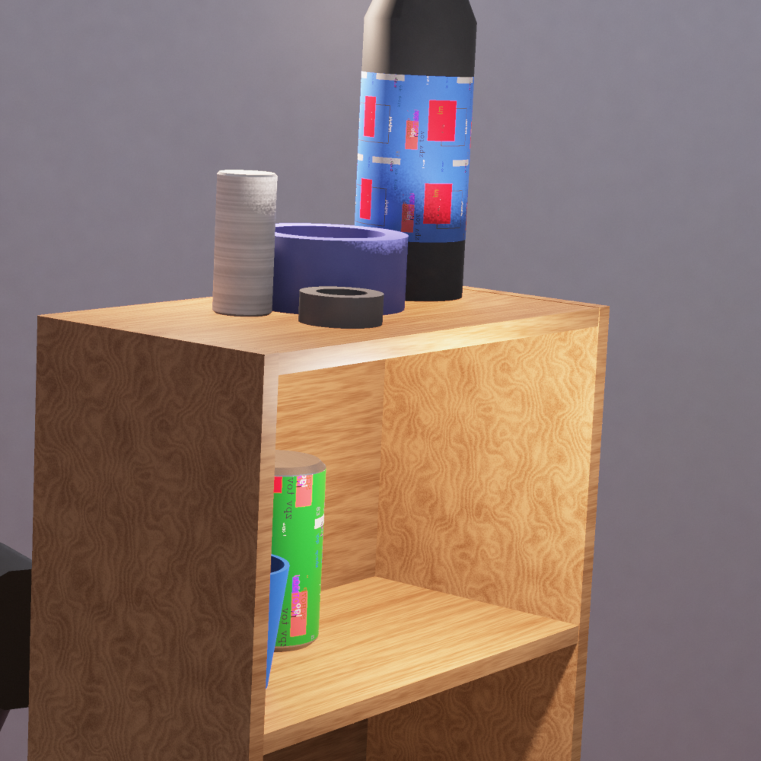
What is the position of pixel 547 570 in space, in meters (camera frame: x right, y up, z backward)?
(0.116, -0.132, -1.545)

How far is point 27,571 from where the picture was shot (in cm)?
154.8

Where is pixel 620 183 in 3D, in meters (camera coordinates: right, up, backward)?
(0.479, 0.394, -4.417)

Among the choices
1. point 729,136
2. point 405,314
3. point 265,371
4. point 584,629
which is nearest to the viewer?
point 265,371

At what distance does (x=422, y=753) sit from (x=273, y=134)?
2887 millimetres

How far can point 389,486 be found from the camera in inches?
63.92

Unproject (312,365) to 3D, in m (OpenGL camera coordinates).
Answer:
(-0.039, 0.008, -1.260)

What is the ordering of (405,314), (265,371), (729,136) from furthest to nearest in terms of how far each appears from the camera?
1. (729,136)
2. (405,314)
3. (265,371)

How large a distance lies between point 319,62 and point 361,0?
14.8cm

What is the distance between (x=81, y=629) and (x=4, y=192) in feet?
10.445

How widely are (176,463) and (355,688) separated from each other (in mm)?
198

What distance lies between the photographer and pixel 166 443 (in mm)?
1277

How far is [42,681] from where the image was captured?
4.469 ft

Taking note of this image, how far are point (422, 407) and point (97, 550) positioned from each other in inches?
13.80

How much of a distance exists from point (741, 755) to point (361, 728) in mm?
3099

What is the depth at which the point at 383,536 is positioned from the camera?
5.352ft

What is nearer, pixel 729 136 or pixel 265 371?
pixel 265 371

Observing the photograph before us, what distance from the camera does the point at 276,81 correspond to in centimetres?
438.6

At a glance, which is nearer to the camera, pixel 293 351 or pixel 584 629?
pixel 293 351

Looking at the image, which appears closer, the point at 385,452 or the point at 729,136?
the point at 385,452

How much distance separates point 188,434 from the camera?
1.266 m

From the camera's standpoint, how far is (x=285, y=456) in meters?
1.449

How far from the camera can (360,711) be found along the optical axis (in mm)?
1343
